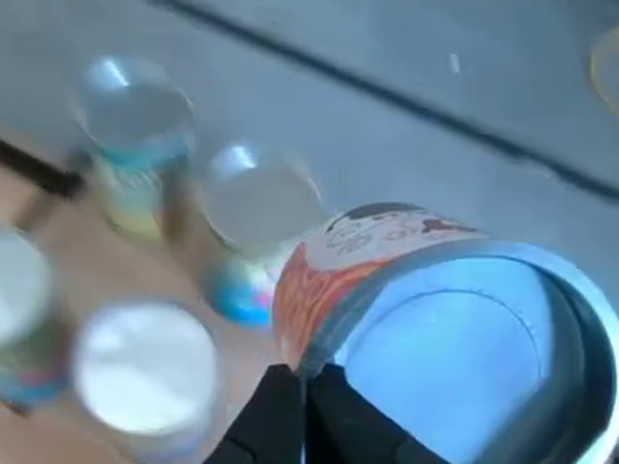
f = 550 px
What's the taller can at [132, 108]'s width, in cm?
around 5.8 cm
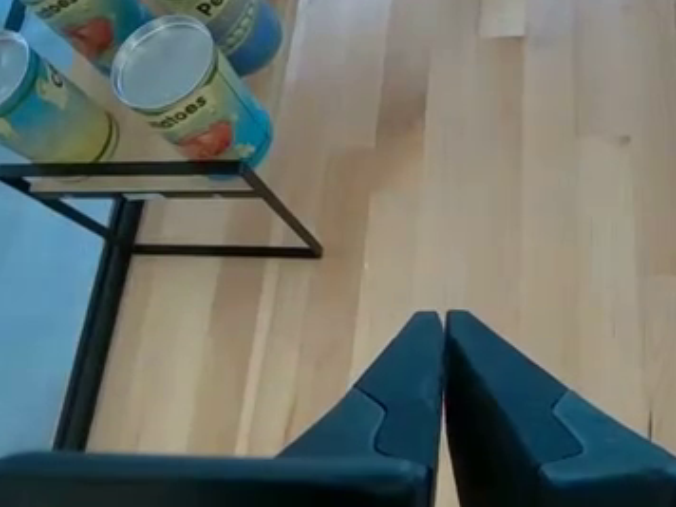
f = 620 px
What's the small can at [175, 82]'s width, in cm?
around 5.9 cm
